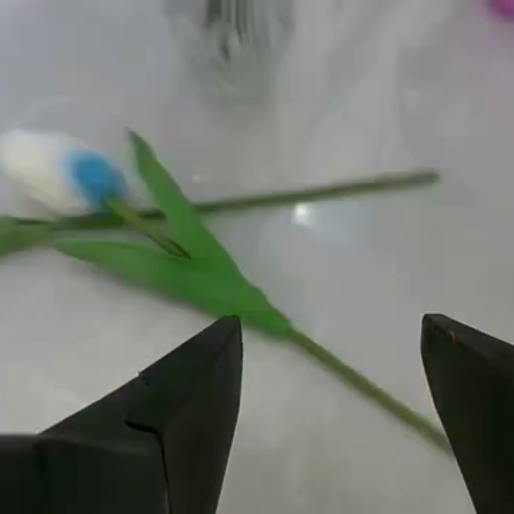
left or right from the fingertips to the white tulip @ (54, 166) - Left.
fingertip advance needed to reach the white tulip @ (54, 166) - 87 millimeters.
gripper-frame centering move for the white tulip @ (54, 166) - 102 millimeters to the left, 29 millimeters up.
